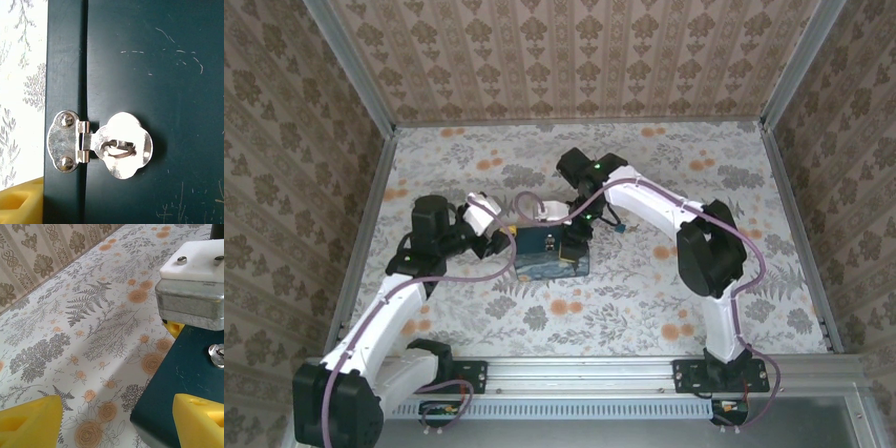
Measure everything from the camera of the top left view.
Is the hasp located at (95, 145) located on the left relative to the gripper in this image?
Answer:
Yes.
